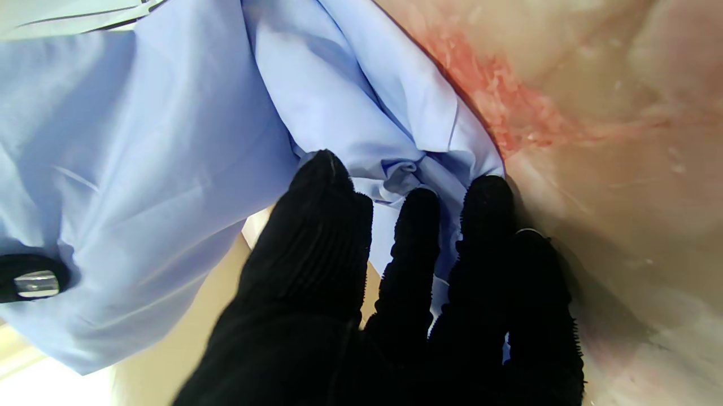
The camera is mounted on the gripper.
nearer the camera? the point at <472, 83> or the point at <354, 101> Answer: the point at <472, 83>
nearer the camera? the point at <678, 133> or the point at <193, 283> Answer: the point at <678, 133>
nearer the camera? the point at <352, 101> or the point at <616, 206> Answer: the point at <616, 206>
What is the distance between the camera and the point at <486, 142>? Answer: 11.3 centimeters
